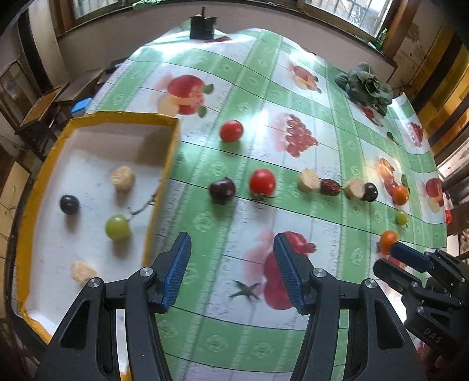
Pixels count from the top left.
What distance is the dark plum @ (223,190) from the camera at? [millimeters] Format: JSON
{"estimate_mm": 192}
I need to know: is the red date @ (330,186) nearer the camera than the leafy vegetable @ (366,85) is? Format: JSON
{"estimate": true}
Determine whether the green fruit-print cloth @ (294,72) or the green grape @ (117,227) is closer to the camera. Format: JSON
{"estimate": "green grape"}
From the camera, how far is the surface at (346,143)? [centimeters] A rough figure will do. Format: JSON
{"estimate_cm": 28}
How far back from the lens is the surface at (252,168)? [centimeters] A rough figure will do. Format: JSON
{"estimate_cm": 23}
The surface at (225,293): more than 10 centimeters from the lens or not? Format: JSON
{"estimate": true}
